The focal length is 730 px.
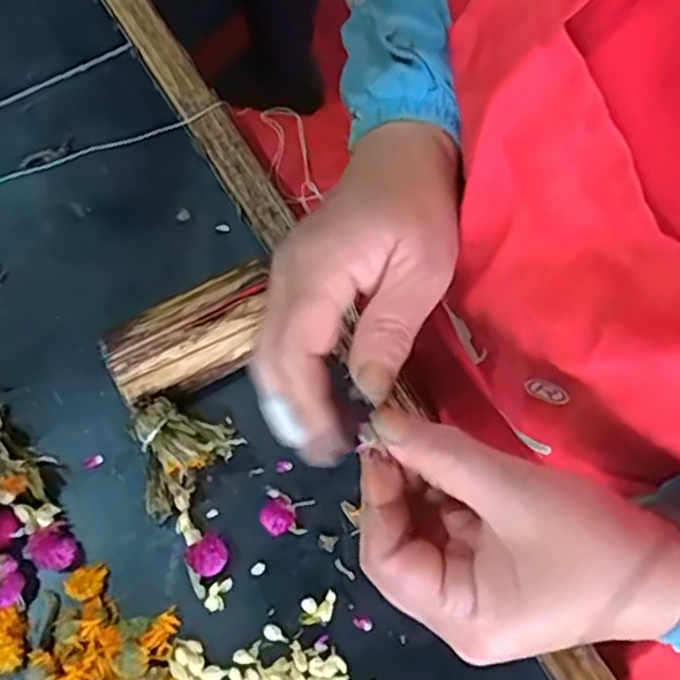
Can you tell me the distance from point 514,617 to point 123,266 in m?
0.293

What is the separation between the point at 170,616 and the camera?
1.174 feet

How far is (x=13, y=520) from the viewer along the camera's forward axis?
36.2cm

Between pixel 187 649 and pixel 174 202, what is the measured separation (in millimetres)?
253

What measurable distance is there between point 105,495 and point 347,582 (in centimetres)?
13.5

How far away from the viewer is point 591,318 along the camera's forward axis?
0.262 meters

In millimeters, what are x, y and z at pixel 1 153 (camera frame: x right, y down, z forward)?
(-209, -115, 449)

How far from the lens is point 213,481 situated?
38.6cm

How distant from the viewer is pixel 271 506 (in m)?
0.372

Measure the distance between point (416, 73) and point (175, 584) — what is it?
271 millimetres

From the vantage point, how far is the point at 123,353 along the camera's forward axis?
367 millimetres

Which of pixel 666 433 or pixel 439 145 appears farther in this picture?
pixel 439 145

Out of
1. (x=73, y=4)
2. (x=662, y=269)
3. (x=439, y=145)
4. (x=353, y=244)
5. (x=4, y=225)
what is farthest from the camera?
(x=73, y=4)

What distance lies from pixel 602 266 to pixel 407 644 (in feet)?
0.686

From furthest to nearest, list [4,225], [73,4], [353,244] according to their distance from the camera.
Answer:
1. [73,4]
2. [4,225]
3. [353,244]

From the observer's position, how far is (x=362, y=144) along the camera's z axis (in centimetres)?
33.1

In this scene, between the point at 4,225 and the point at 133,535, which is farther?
the point at 4,225

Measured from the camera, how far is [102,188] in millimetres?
446

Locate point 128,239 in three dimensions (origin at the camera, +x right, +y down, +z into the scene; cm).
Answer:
(-12.7, -6.0, 43.5)

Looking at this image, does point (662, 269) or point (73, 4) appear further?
point (73, 4)

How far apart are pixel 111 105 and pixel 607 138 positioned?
0.333 metres

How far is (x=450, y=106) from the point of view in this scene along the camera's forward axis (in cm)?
31.9

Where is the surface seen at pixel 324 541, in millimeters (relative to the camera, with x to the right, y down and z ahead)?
(-8, 104, 375)
